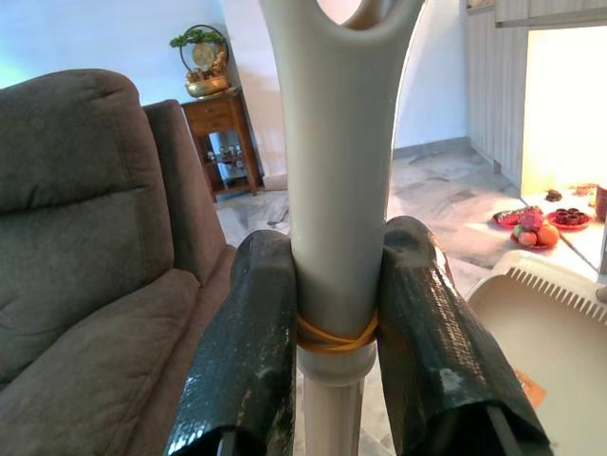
**Question:** Need the camera-distance difference: the spot at (556, 245) minus the spot at (187, 175).
a) 64 cm
b) 42 cm
c) 27 cm
**Answer:** a

**Question:** Need the camera-distance difference: the spot at (210, 214) minus the spot at (31, 90).
a) 12 cm
b) 19 cm
**Answer:** b

**Question:** How far from the camera would you say the spot at (326, 57) is?
a) 6 cm
b) 28 cm
c) 59 cm
d) 13 cm
**Answer:** a

**Question:** What's the distance from my viewpoint to the spot at (301, 307)?
a) 9 cm
b) 13 cm
**Answer:** a

**Question:** From the camera's point of view, is the spot at (379, 187) more than 6 cm away?
a) Yes
b) No
**Answer:** a

**Question:** Please estimate how far the spot at (301, 307) lies from the spot at (379, 187).
**Answer:** 3 cm.

